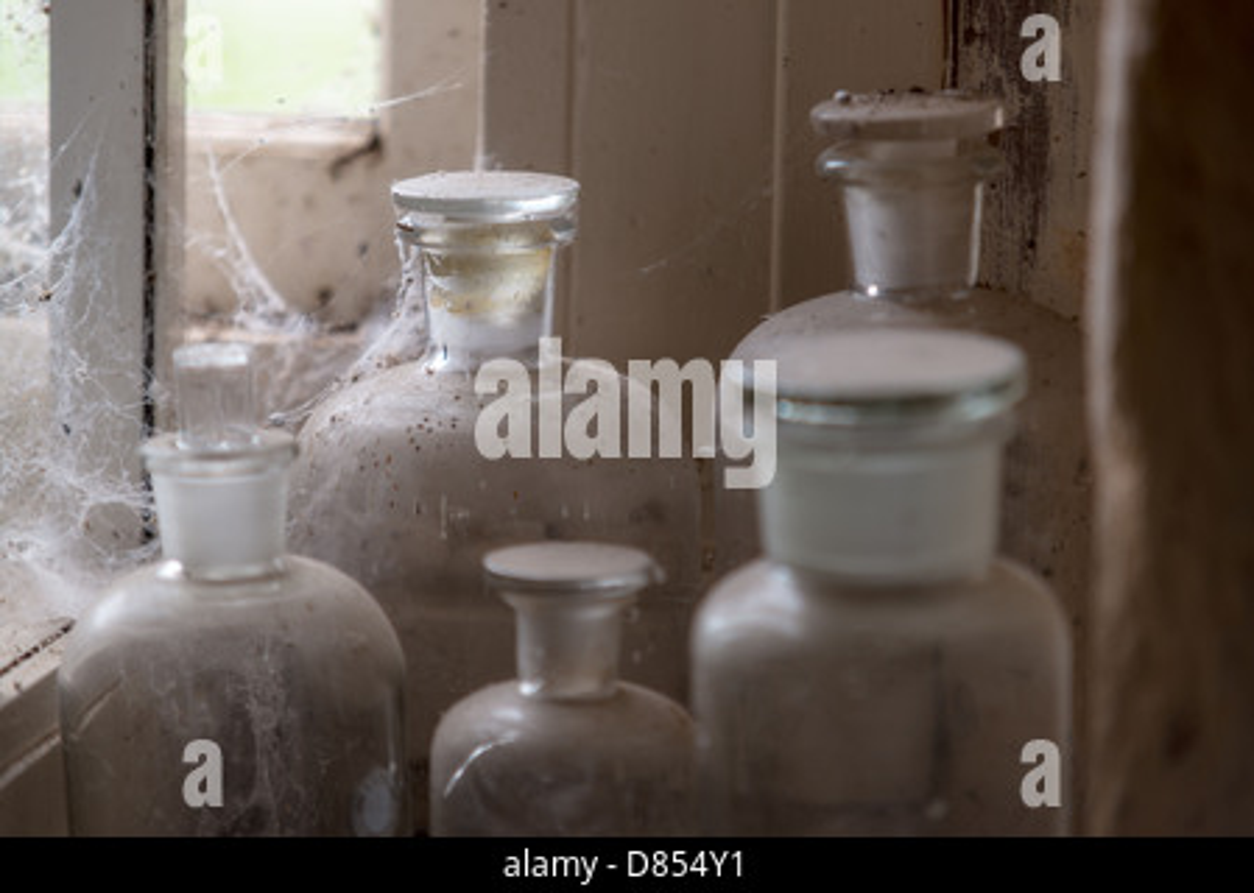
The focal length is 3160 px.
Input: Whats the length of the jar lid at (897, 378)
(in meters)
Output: ~0.061 metres.
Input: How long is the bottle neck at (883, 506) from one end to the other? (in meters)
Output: ~0.053 metres.
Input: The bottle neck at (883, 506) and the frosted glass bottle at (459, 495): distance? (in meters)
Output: ~0.220 metres.
